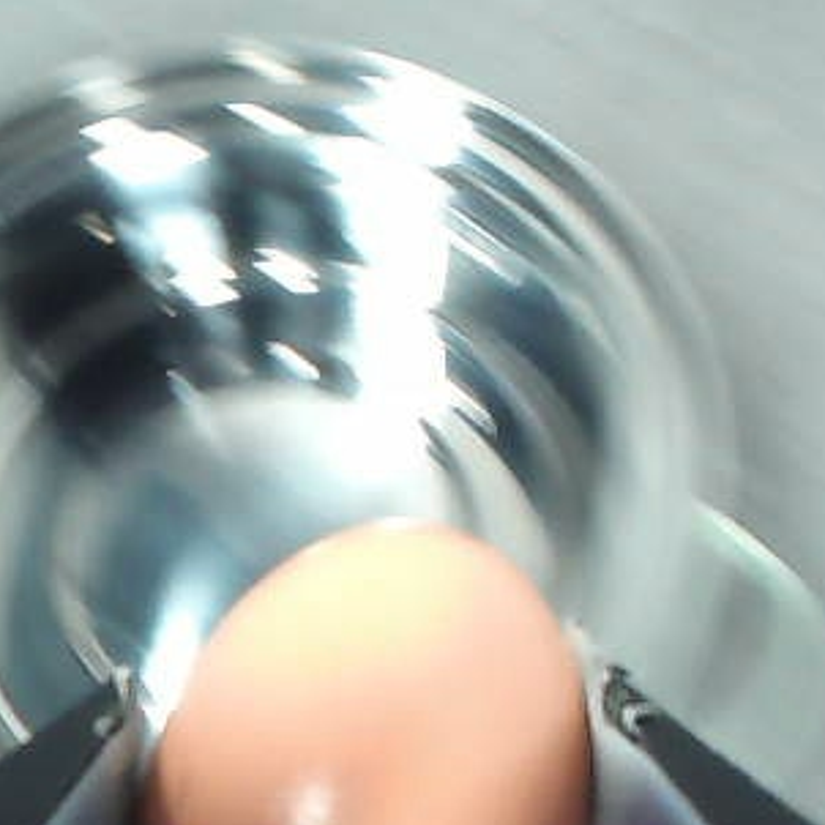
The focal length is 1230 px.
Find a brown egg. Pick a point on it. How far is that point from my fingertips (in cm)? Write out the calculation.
Where the fingertips would meet: pixel (362, 704), depth ≈ 13.4 cm
Brown egg: pixel (361, 823), depth ≈ 10.3 cm
Ahead = object depth - fingertip depth = 10.3 - 13.4 = -3.1 cm
Right of the fingertips ≈ 0.0 cm
Down from the fingertips ≈ 0.4 cm
Total distance = sqrt(ahead^2 + right^2 + down^2) = sqrt((-3.1)^2 + 0.0^2 + 0.4^2) = 3.1 cm
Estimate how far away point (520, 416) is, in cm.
37.6
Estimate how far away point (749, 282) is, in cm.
47.0
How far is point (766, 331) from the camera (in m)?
0.463
